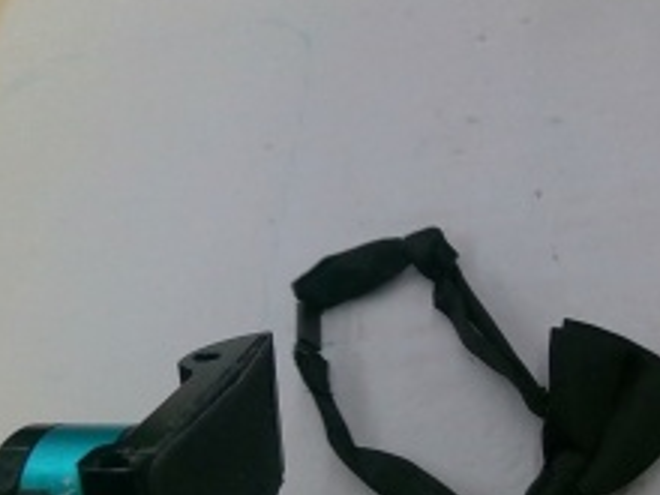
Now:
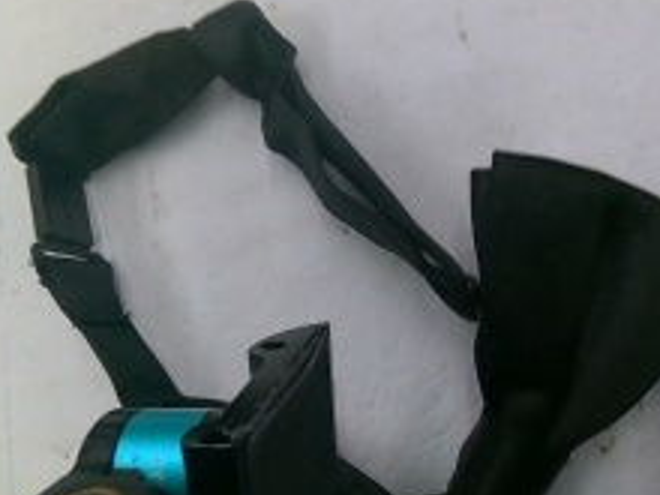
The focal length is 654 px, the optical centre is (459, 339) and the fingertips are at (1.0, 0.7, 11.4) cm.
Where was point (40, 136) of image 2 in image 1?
[308, 287]
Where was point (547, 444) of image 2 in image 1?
[578, 488]
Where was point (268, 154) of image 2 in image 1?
[433, 310]
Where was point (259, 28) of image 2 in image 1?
[440, 241]
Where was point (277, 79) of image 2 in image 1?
[446, 269]
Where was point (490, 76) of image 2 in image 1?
[569, 281]
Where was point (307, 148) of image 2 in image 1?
[459, 309]
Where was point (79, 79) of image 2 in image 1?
[335, 259]
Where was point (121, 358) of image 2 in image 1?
[327, 415]
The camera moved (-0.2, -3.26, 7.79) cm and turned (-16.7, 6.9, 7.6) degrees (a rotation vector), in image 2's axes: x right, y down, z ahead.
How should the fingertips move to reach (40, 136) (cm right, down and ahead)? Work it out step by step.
In image 1: (308, 287)
Lens distortion: small
Without the rotation = (308, 287) rotated by (16.7, -6.9, -7.6) degrees = (189, 108)
Shift in x = 189 − 40 = 149 px
Pixels from centre = 189 − 459 = -270 px
Depth = (focal length × move right − pixels from centre × move ahead) ÷ shift = (654 × (-0.2) − (-270) × 7.79) ÷ 149 = (-130.8 − (-2103.3)) ÷ 149 = 1972.5 ÷ 149 = 13.2 cm
Right of the camera = (x − centre x) × depth ÷ focal length = (40 − 459) × 13.2 ÷ 654 = -8.5 cm
Down from the camera = (y − centre y) × depth ÷ focal length = (136 − 339) × 13.2 ÷ 654 = -4.1 cm
Offset = (right, down, depth) − fingertips = (-8.5, -4.1, 13.2) − (1.0, 0.7, 11.4) = (-9.5, -4.8, 1.8) cm
Is that point where the fingertips would close? no
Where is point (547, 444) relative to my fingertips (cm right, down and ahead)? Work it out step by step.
In image 1: (578, 488)
Lens distortion: small
Without the rotation = (578, 488) rotated by (16.7, -6.9, -7.6) degrees = (502, 283)
Shift in y = 283 − 444 = -161 px
Pixels from centre = 283 − 339 = -56 px
Depth = (focal length × move down − pixels from centre × move ahead) ÷ shift = (654 × (-3.26) − (-56) × 7.79) ÷ (-161) = (-2132.04 − (-436.24)) ÷ (-161) = -1695.8 ÷ (-161) = 10.5 cm
Right of the camera = (x − centre x) × depth ÷ focal length = (547 − 459) × 10.5 ÷ 654 = 1.4 cm
Down from the camera = (y − centre y) × depth ÷ focal length = (444 − 339) × 10.5 ÷ 654 = 1.7 cm
Offset = (right, down, depth) − fingertips = (1.4, 1.7, 10.5) − (1.0, 0.7, 11.4) = (0.4, 1.0, -0.9) cm
Is that point where the fingertips would close? yes
